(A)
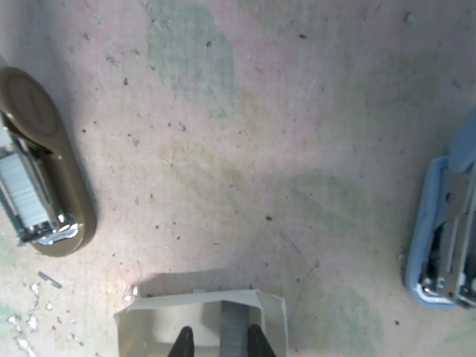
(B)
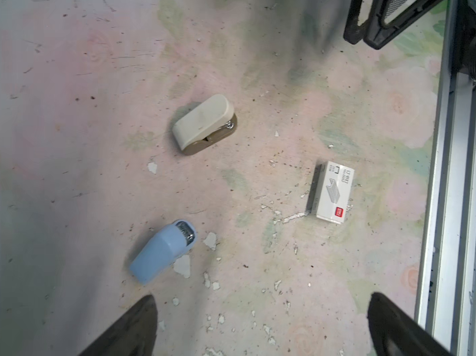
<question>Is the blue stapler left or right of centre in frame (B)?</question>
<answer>Left</answer>
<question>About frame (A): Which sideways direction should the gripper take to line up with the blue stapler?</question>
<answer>Right</answer>
